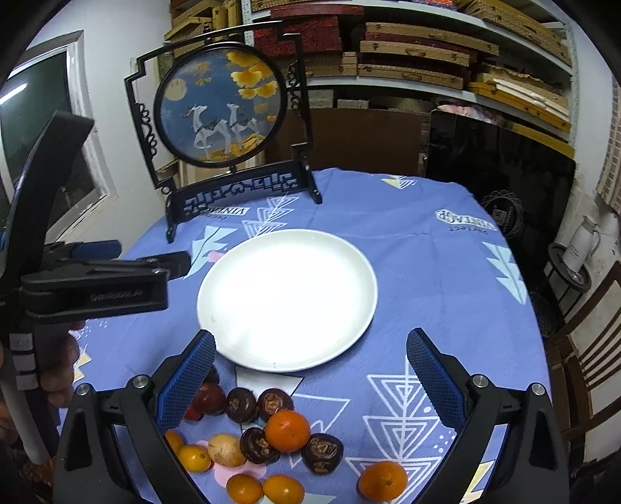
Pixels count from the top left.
Question: Which one is less deep in the scene, the pale potato-like fruit at (227,450) or the deer screen at (219,104)?
Answer: the pale potato-like fruit

Question: Which one is less deep in the scene, the spot at (437,314) or the spot at (300,268)?
Answer: the spot at (437,314)

Question: Which one is less deep in the scene, the spot at (486,180) or the table at (427,271)?
Answer: the table at (427,271)

Question: Which one is less deep in the scene, the spot at (356,202) or the plate at (287,299)?
Answer: the plate at (287,299)

Question: Which one is less deep in the scene, the spot at (349,111) or the spot at (334,206)?
Answer: the spot at (334,206)

Question: Any idea how far the table at (427,271) is from the deer screen at (219,104)? [millimeters]
Answer: 536 mm

Question: How far does the camera sit from the spot at (414,139)? [millimeters]
Answer: 1003 mm

